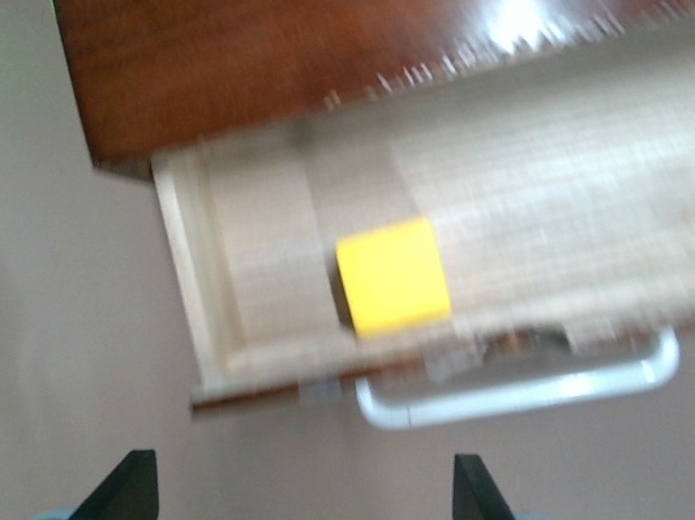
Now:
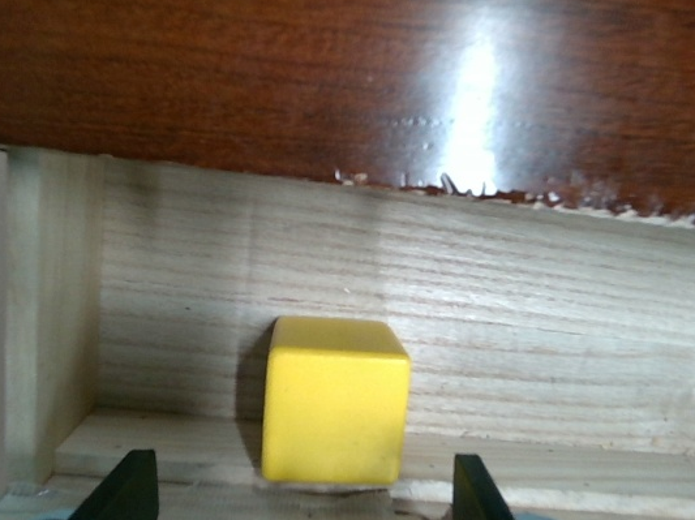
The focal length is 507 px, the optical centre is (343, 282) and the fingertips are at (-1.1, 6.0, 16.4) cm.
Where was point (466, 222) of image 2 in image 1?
[452, 125]
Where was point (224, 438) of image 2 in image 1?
[333, 332]
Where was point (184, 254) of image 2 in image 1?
[272, 221]
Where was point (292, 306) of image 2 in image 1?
[353, 231]
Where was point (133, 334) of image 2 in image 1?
[256, 283]
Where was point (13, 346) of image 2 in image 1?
[185, 290]
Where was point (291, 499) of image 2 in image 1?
[382, 347]
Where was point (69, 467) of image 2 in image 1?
[238, 368]
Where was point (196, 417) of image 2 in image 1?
[312, 327]
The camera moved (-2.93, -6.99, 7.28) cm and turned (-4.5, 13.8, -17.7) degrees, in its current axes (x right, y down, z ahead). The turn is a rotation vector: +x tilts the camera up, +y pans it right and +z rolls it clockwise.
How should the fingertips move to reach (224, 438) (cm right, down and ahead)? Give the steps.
Match in image 1: (333, 332)
Lens distortion: small
Corrected for the turn = (333, 332) rotated by (4.5, -13.8, 17.7) degrees = (201, 269)
Shift in y = 269 − 438 = -169 px
Pixels from centre = 269 − 282 = -13 px
Depth = (focal length × move down − pixels from centre × move ahead) / shift = (507 × (-6.99) − (-13) × 7.28) / (-169) = (-3543.93 − (-94.64)) / (-169) = -3449.29 / (-169) = 20.4 cm
Right of the camera = (x − centre x) × depth / focal length = (224 − 343) × 20.4 / 507 = -4.8 cm
Down from the camera = (y − centre y) × depth / focal length = (438 − 282) × 20.4 / 507 = 6.3 cm
From the fingertips = (right, down, depth) − fingertips = (-4.8, 6.3, 20.4) − (-1.1, 6.0, 16.4) = (-3.7, 0.3, 4.0) cm
Is that point where the fingertips would close? no
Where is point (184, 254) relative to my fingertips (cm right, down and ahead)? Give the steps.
Match in image 1: (272, 221)
Lens distortion: small
Corrected for the turn = (272, 221) rotated by (4.5, -13.8, 17.7) degrees = (171, 136)
Shift in y = 136 − 254 = -118 px
Pixels from centre = 136 − 282 = -146 px
Depth = (focal length × move down − pixels from centre × move ahead) / shift = (507 × (-6.99) − (-146) × 7.28) / (-118) = (-3543.93 − (-1062.88)) / (-118) = -2481.05 / (-118) = 21.0 cm
Right of the camera = (x − centre x) × depth / focal length = (184 − 343) × 21.0 / 507 = -6.6 cm
Down from the camera = (y − centre y) × depth / focal length = (254 − 282) × 21.0 / 507 = -1.2 cm
From the fingertips = (right, down, depth) − fingertips = (-6.6, -1.2, 21.0) − (-1.1, 6.0, 16.4) = (-5.5, -7.2, 4.6) cm
Is that point where the fingertips would close? no
